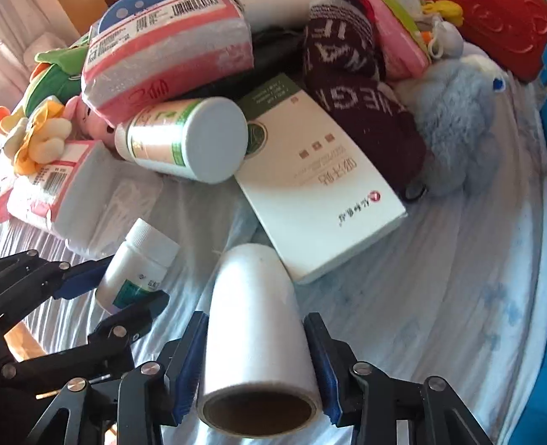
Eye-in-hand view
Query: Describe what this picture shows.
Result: A black robotic gripper is around a white, rounded object in a container lined with crinkled plastic, beside a pile of boxes, bottles, soft toys and other small items.
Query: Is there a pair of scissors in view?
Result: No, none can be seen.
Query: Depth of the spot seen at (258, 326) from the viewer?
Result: Depth: 86 mm.
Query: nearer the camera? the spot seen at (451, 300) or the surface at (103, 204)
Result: I'd say the spot seen at (451, 300).
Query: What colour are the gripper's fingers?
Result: The gripper's fingers are black.
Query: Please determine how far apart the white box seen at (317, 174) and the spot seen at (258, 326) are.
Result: That's roughly 87 mm.
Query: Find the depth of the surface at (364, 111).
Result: About 140 mm.
